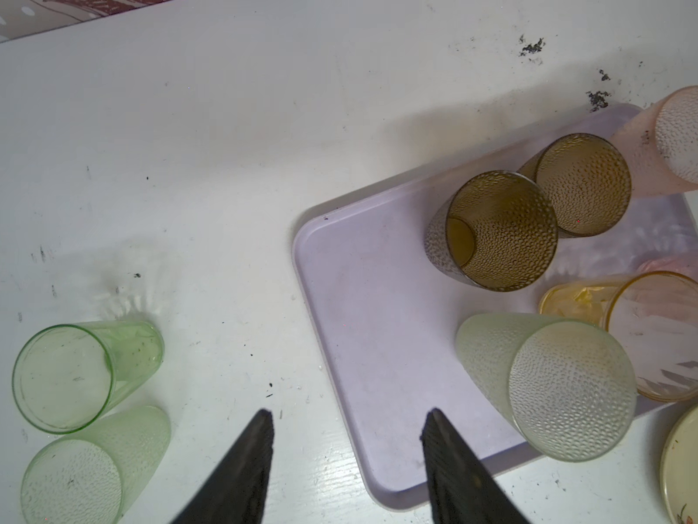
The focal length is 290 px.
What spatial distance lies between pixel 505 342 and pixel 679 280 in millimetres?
135

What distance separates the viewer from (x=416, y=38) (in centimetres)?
30.4

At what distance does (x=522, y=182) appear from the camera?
0.20 metres

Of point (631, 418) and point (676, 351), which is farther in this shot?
point (676, 351)

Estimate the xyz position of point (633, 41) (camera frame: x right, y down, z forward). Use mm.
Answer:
(300, -218, 306)

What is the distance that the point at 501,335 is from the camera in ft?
0.67

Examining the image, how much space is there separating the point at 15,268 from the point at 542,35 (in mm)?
584

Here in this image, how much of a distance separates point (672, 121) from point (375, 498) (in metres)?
0.41

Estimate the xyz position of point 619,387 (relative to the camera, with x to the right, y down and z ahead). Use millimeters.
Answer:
(163, 70, 180)

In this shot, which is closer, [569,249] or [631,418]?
[631,418]

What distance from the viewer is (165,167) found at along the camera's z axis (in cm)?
29.8

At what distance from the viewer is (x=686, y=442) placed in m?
0.29

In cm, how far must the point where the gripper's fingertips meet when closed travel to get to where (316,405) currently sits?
21.5

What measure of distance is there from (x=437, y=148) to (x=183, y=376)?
331 mm

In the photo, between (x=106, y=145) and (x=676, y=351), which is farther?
(x=106, y=145)

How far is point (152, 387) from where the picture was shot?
0.29m

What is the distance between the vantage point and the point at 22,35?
31.3cm

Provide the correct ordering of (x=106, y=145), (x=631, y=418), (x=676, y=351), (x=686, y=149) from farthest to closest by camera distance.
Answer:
(x=106, y=145) → (x=686, y=149) → (x=676, y=351) → (x=631, y=418)

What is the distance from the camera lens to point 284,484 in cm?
28.9

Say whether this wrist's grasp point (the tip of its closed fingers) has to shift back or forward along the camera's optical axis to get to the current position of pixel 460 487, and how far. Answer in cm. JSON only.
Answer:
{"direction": "back", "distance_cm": 2.7}

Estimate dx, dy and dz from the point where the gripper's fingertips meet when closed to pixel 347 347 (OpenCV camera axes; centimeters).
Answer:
(0.0, 2.9, 19.5)

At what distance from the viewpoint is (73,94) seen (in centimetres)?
30.0

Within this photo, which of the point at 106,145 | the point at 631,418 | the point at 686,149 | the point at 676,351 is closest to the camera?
the point at 631,418

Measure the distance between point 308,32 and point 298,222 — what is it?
188 mm

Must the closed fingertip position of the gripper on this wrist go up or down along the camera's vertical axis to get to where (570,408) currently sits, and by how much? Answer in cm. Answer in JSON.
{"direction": "down", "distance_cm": 3.4}

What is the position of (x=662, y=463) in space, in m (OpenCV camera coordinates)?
(0.293, 0.176, 0.281)

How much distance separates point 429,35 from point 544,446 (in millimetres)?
350
